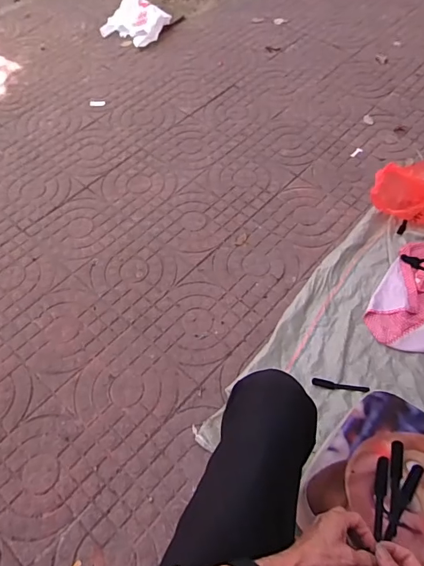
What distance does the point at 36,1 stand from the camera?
2197 mm

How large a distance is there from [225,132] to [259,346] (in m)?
0.866

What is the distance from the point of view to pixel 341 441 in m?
0.706

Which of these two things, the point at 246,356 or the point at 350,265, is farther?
the point at 350,265

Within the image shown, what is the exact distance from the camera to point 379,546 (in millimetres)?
531

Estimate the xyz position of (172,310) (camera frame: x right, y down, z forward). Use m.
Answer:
(-0.108, 0.076, 1.155)

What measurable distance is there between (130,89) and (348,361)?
134.4 centimetres

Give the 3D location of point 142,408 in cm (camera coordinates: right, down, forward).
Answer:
(-16.6, 30.1, 100.9)

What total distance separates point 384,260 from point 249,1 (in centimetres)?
158.7

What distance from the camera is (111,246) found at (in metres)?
1.278

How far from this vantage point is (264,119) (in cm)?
157.5

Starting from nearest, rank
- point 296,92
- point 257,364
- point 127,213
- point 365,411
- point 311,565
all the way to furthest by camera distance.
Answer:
point 311,565
point 365,411
point 257,364
point 127,213
point 296,92

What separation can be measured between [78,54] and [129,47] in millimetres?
223

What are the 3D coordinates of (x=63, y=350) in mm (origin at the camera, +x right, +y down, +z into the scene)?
(-387, 175, 1094)

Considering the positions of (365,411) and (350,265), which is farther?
(350,265)

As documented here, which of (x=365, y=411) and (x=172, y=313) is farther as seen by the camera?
(x=172, y=313)

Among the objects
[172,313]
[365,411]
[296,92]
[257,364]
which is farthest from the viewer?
[296,92]

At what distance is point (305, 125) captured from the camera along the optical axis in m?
1.560

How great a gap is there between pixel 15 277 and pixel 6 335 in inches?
7.28

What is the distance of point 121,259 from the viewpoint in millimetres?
1241

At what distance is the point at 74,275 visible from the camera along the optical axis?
4.006 ft

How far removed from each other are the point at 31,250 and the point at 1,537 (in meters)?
0.753

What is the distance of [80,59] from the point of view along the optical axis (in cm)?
180.4
